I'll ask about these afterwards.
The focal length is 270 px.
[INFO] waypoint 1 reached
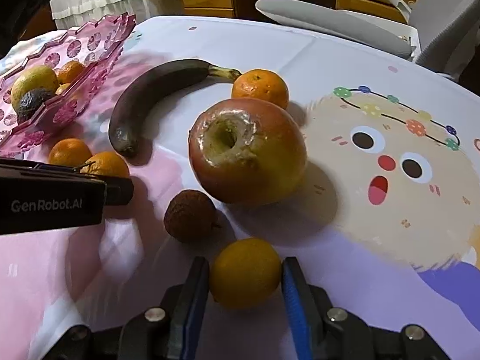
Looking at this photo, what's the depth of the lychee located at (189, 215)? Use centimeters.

about 14.4 cm

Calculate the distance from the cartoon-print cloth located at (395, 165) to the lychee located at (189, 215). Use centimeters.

about 15.1 cm

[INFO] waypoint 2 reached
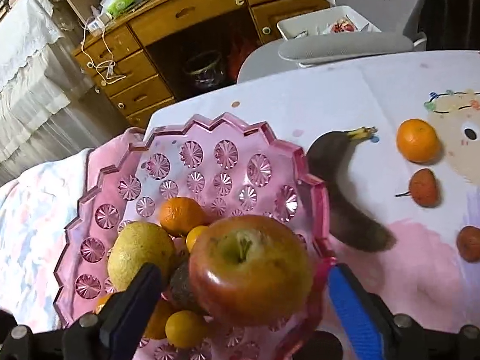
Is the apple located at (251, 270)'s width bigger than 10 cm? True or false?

false

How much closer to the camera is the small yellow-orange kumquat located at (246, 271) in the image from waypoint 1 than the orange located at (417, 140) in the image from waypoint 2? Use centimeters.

9.7 cm

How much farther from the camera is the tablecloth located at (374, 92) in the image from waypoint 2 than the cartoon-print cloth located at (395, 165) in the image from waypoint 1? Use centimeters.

12.1 cm

